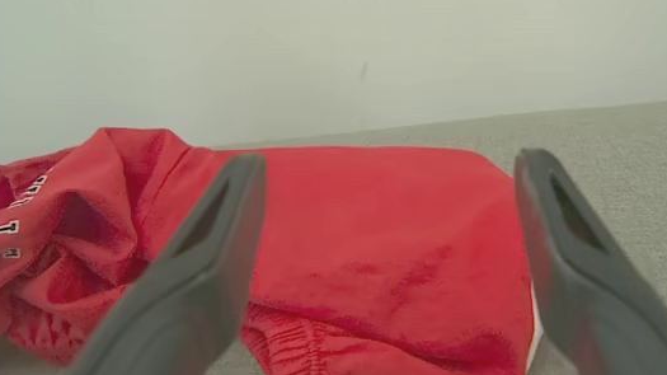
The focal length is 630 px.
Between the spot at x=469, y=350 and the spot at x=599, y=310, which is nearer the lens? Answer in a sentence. In this photo, of the spot at x=599, y=310 and the spot at x=469, y=350, the one closer to the camera is the spot at x=599, y=310.
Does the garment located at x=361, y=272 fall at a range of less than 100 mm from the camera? No.
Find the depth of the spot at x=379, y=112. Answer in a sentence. The range from the camera to the spot at x=379, y=112 is 651 mm.
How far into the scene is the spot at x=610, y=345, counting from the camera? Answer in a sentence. The spot at x=610, y=345 has a depth from the camera of 71 mm.
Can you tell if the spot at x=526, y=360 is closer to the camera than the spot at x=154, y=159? Yes.
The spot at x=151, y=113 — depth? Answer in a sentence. The depth of the spot at x=151, y=113 is 706 mm.
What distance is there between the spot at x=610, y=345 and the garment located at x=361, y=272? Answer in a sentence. The distance separating the spot at x=610, y=345 and the garment located at x=361, y=272 is roughly 177 mm.
